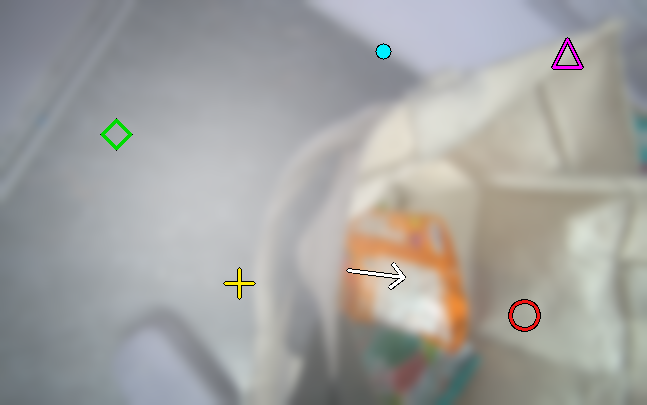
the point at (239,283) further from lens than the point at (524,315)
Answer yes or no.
yes

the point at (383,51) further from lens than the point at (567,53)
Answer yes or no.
yes

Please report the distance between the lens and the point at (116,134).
0.288 meters

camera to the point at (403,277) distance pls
0.209 meters

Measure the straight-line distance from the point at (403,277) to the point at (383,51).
0.432 meters

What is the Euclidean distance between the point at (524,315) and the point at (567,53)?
0.212 meters

